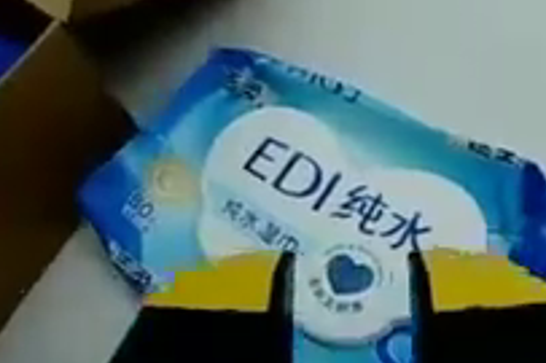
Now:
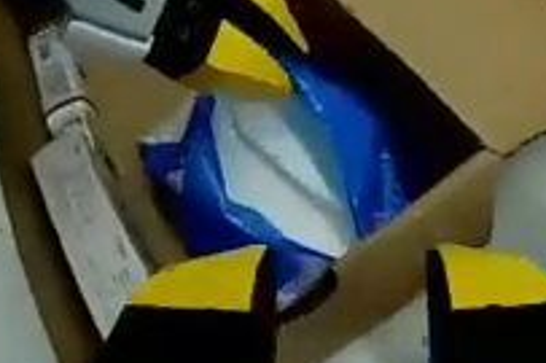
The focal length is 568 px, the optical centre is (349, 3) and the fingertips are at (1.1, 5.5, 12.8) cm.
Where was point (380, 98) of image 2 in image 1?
[18, 26]
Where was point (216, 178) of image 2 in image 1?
out of view
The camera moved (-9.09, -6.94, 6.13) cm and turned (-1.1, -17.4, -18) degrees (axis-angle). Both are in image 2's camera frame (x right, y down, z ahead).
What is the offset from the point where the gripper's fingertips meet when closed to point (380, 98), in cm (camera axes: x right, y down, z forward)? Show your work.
Same point in image 1: (18, 26)
Lens distortion: too large to triangulate
Estimated depth ≈ 22.5 cm
Right of the camera = (x − centre x) × depth / focal length = (380 − 349) × 22.5 / 568 = 1.2 cm
Down from the camera = (y − centre y) × depth / focal length = (98 − 3) × 22.5 / 568 = 3.8 cm
From the fingertips = (right, down, depth) − fingertips = (1.2, 3.8, 22.5) − (1.1, 5.5, 12.8) = (0.1, -1.7, 9.7) cm
Would the fingertips close on that exact spot? no
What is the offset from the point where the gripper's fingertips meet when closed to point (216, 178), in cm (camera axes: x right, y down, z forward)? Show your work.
Same point in image 1: out of view, so can't triangulate
Estimated depth ≈ 21.5 cm
Right of the camera ≈ -5.3 cm
Down from the camera ≈ 7.0 cm
From the fingertips = (right, down, depth) − fingertips = (-5.3, 7.0, 21.5) − (1.1, 5.5, 12.8) = (-6.4, 1.5, 8.7) cm
Would the fingertips close on that exact spot? no
